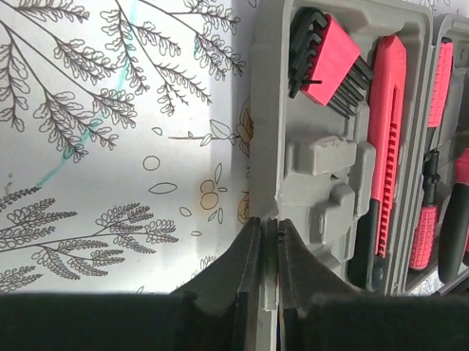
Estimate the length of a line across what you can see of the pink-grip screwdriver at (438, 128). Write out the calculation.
Real size ≈ 17.0 cm
Endpoints: (419, 270), (450, 41)
Apparent size = √((450 - 419)² + (270 - 41)²) = 231 px
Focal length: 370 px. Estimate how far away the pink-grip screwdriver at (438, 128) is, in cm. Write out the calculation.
Distance from the camera = focal length × real size / apparent size = 370 × 17.0 / 231 = 27.2 cm
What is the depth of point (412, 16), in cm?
19.2
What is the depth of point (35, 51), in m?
0.10
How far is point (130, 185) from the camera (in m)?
0.13
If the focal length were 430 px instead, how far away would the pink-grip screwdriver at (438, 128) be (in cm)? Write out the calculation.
Distance from the camera = focal length × real size / apparent size = 430 × 17.0 / 231 = 31.6 cm
